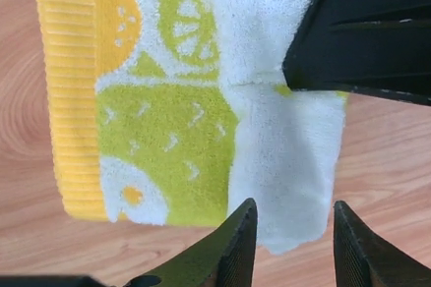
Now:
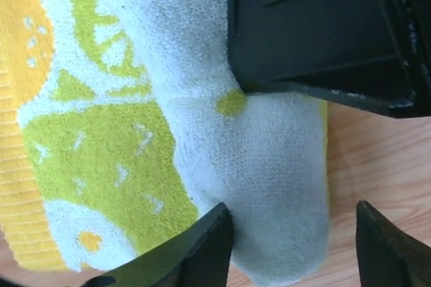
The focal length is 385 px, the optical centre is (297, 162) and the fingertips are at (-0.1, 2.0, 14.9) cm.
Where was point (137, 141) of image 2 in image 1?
[192, 115]
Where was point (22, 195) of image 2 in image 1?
[83, 148]
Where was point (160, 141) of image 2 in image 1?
[208, 118]
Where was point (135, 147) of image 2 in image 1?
[189, 121]
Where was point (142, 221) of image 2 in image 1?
[178, 185]
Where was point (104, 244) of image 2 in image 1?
[144, 199]
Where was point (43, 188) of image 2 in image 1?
[103, 145]
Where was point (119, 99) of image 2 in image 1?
[185, 81]
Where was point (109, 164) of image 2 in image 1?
[164, 132]
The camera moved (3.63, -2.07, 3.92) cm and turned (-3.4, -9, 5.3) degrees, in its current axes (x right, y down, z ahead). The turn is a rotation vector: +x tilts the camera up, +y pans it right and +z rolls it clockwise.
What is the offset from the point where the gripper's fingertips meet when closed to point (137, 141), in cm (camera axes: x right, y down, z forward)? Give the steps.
In image 1: (192, 115)
Lens distortion: small
Corrected for the turn = (192, 115) rotated by (3.4, 9, -5.3) degrees = (249, 100)
Parallax in x = 249 - 137 = 112 px
Pixels from centre = 249 - 297 = -48 px
Depth = (focal length * move right - pixels from centre * move ahead) / parallax = (385 * 3.63 - (-48) * 3.92) / 112 = (1397.55 - (-188.16)) / 112 = 1585.71 / 112 = 14.2 cm
Right of the camera = (x - centre x) * depth / focal length = (137 - 297) * 14.2 / 385 = -5.9 cm
Down from the camera = (y - centre y) * depth / focal length = (141 - 162) * 14.2 / 385 = -0.8 cm
From the fingertips = (right, down, depth) - fingertips = (-5.9, -0.8, 14.2) - (-0.1, 2.0, 14.9) = (-5.8, -2.8, -0.7) cm
Between the fingers? no
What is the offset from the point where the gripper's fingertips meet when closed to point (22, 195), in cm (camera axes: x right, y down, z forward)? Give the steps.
In image 1: (83, 148)
Lens distortion: small
Corrected for the turn = (83, 148) rotated by (3.4, 9, -5.3) degrees = (155, 143)
Parallax in x = 155 - 22 = 133 px
Pixels from centre = 155 - 297 = -142 px
Depth = (focal length * move right - pixels from centre * move ahead) / parallax = (385 * 3.63 - (-142) * 3.92) / 133 = (1397.55 - (-556.64)) / 133 = 1954.19 / 133 = 14.7 cm
Right of the camera ~ -10.7 cm
Down from the camera ~ 1.3 cm
From the fingertips = (right, down, depth) - fingertips = (-10.7, 1.3, 14.7) - (-0.1, 2.0, 14.9) = (-10.6, -0.7, -0.2) cm
Between the fingers? no
